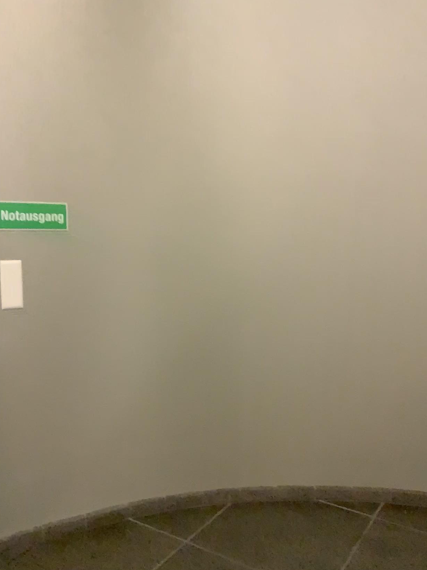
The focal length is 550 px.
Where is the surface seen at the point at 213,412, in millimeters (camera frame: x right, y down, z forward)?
(0, 661, 2865)

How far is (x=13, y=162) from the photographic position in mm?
2282

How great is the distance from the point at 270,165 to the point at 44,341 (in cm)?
137

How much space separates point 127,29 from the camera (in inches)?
97.0

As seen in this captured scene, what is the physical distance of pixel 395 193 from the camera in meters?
2.80

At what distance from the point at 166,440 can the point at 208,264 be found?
93cm

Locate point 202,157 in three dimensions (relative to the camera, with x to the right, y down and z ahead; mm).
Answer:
(-50, -614, 2676)

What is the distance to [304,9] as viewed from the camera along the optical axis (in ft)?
8.77

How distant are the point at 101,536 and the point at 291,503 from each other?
99 cm

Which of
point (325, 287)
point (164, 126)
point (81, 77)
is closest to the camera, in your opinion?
point (81, 77)

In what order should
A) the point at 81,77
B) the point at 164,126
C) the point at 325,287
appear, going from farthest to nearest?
the point at 325,287 → the point at 164,126 → the point at 81,77

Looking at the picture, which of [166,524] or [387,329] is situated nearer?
[166,524]

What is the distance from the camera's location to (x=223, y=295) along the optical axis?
280cm

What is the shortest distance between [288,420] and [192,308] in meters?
0.81

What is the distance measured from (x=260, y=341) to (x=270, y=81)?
50.7 inches

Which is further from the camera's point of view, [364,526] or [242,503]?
[242,503]

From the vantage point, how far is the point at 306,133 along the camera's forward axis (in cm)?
275

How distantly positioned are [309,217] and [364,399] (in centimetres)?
101

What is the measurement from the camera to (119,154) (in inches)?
99.4

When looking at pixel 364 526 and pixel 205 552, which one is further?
pixel 364 526

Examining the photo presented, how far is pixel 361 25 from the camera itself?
2.70 metres

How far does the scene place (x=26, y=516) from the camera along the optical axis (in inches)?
98.3

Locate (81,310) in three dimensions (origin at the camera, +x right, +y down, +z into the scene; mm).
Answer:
(-609, 119, 2532)
